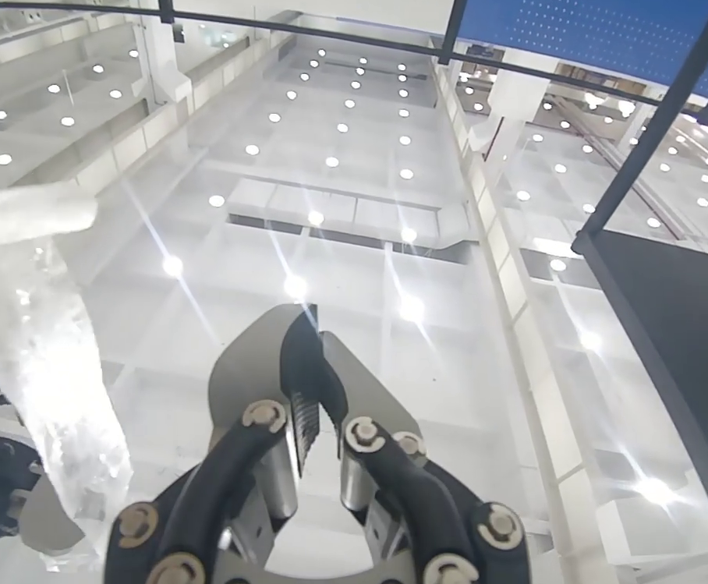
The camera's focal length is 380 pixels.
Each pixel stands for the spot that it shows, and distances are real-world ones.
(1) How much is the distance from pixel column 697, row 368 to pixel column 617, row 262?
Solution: 176 mm
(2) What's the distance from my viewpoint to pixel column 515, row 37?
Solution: 1863 mm
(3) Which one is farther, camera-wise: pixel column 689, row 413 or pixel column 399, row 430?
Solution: pixel column 689, row 413
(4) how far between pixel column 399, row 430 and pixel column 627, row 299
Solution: 501 mm
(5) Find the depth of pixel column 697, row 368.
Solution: 405 mm
